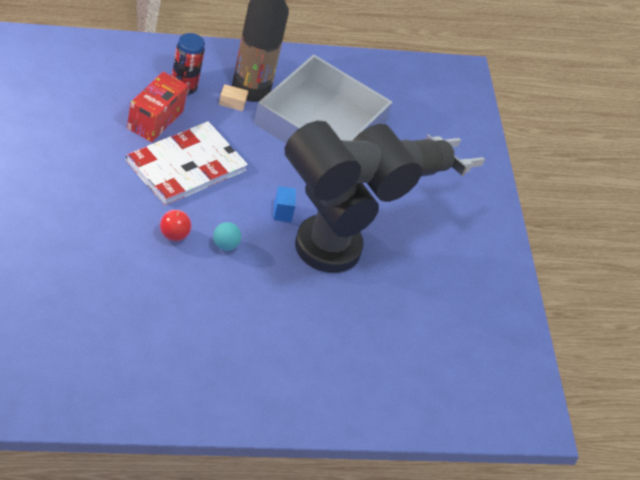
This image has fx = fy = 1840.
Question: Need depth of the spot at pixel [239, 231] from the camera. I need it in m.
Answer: 3.70

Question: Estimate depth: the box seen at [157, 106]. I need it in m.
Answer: 3.84

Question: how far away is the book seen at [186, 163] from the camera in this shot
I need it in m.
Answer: 3.83

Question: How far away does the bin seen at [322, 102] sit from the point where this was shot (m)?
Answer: 4.06

